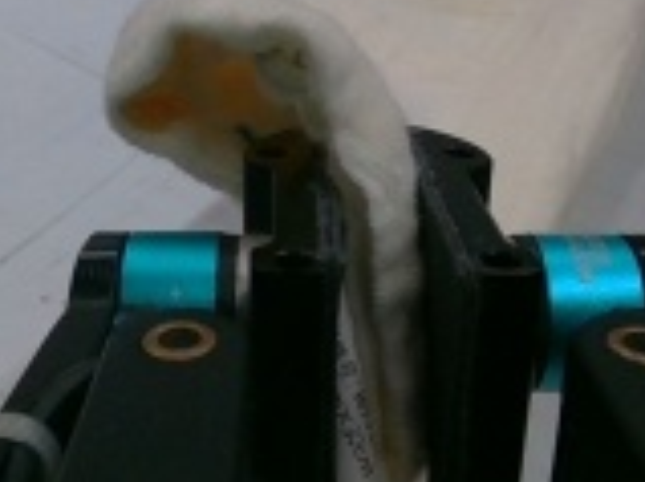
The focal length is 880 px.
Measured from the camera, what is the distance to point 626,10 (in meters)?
0.22

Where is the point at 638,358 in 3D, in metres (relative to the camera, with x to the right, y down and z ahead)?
(0.024, 0.009, 0.070)

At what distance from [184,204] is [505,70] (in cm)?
10.8

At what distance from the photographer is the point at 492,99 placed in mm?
172

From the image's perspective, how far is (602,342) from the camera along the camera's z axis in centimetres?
7.1

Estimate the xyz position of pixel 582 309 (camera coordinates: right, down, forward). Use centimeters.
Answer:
(2.2, 0.6, 7.8)

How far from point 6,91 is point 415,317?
0.751 feet

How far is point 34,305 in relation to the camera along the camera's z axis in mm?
221

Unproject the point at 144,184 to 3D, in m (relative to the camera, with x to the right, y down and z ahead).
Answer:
(-0.052, -0.017, 0.255)

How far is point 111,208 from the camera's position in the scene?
0.25 meters

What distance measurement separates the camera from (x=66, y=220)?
24.3 cm

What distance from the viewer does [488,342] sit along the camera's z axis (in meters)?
0.08

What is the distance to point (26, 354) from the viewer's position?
210mm

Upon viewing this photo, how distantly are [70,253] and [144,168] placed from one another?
3.9 centimetres

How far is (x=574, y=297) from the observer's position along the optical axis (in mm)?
78
